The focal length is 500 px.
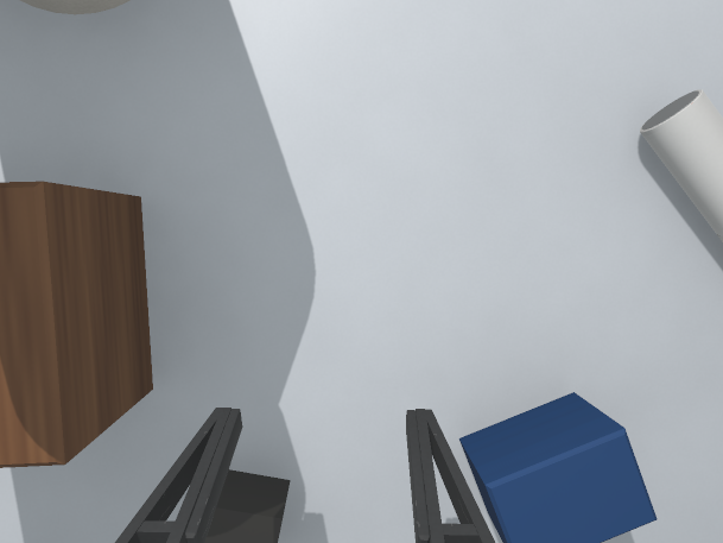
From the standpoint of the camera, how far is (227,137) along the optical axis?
151 millimetres

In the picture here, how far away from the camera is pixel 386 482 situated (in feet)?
0.532

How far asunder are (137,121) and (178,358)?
0.072 meters

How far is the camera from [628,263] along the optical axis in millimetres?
159

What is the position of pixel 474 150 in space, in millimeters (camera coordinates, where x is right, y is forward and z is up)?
(35, 154, 37)

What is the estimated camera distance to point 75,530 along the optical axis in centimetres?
15.9

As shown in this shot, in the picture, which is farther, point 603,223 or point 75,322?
point 603,223

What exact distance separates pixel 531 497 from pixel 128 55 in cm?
16.7

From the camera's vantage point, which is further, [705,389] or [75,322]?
[705,389]

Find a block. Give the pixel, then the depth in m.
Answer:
[62, 319], 0.106 m

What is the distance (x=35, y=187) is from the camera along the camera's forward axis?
100mm

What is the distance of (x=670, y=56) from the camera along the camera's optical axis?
154 millimetres

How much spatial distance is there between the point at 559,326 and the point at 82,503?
0.160m

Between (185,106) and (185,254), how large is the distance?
0.044 meters

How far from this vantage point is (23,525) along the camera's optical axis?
0.158 m

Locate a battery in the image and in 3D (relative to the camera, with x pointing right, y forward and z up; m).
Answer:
[704,164], at (0.097, 0.141, 0.030)

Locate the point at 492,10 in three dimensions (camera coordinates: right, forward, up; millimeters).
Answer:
(39, 151, 79)

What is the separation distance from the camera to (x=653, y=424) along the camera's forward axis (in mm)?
164
